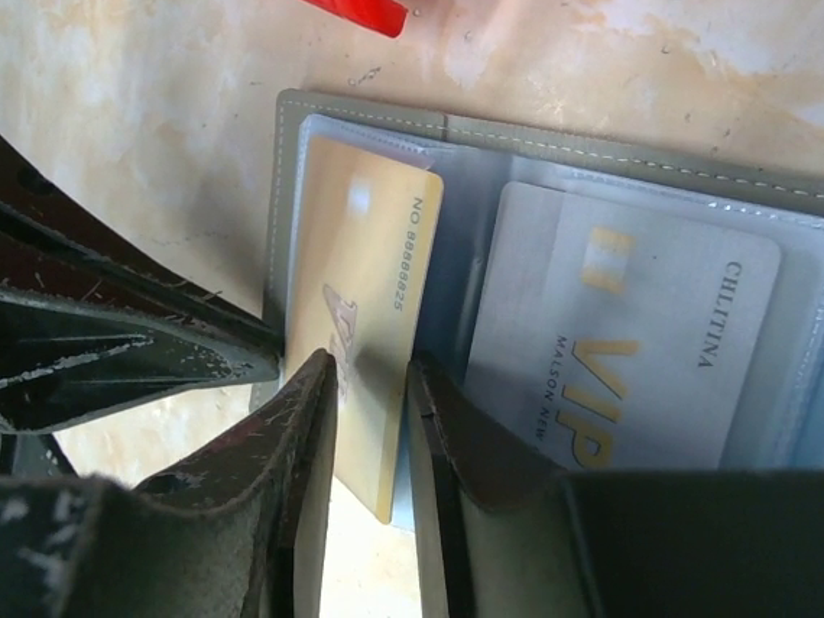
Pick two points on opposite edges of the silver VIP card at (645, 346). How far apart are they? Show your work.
Physical span ≈ 5.1 cm
Endpoints: (479, 310), (746, 369)
Span in pixels = √((746 − 479)² + (369 − 310)²) = 273 px
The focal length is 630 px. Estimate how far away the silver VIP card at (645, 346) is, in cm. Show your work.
Depth = focal length × physical span ÷ span in pixels = 630 × 5.1 ÷ 273 = 11.8 cm
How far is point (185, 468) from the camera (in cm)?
8.1
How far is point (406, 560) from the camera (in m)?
0.168
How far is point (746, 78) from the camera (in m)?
0.109
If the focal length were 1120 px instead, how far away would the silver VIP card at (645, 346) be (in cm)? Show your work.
Depth = focal length × physical span ÷ span in pixels = 1120 × 5.1 ÷ 273 = 20.9 cm
